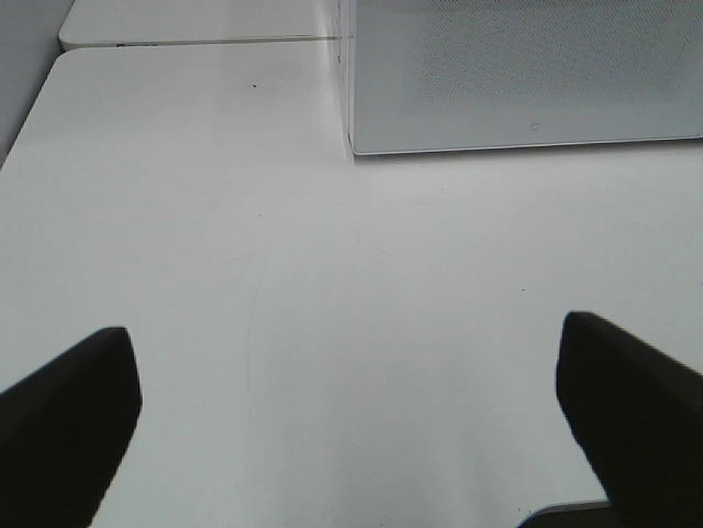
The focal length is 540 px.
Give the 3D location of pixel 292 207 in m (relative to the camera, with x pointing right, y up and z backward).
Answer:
(-0.053, 0.030, -0.506)

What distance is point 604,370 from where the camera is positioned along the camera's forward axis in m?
0.103

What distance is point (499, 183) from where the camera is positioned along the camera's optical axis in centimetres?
52.7

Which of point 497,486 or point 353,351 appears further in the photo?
point 353,351

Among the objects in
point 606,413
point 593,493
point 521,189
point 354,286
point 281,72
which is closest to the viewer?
point 606,413

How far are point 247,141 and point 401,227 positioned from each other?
7.68 inches

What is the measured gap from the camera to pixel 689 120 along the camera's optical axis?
0.535 meters

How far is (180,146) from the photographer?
0.562 meters

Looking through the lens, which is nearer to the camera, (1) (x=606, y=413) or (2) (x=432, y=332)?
(1) (x=606, y=413)

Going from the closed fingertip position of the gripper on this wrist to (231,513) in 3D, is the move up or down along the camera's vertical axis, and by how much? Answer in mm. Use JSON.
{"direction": "down", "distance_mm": 136}

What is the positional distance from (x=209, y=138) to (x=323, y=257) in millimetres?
204

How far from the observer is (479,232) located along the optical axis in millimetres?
485

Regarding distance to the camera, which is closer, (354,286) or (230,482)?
(230,482)

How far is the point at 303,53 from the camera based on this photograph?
679 millimetres

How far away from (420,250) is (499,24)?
194mm

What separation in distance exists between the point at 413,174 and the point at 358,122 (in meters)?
0.079

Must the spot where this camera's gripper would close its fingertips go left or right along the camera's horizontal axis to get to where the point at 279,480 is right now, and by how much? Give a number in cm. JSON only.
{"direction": "left", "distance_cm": 4.4}

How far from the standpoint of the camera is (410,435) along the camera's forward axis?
0.367m

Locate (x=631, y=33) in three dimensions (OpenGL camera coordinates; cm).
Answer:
(23.5, 17.2, -45.8)

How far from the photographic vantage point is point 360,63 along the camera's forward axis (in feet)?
1.486

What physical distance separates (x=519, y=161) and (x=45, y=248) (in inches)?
17.62

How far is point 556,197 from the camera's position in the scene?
0.514 metres

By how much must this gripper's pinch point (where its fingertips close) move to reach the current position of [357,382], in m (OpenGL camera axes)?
(0.006, -0.071, -0.271)

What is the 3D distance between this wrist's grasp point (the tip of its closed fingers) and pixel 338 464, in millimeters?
260

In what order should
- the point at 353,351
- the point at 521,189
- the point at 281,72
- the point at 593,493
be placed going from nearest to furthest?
the point at 593,493
the point at 353,351
the point at 521,189
the point at 281,72

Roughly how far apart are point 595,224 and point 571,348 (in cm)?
41.5

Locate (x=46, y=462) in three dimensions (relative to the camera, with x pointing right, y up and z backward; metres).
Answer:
(-0.049, -0.036, -0.088)
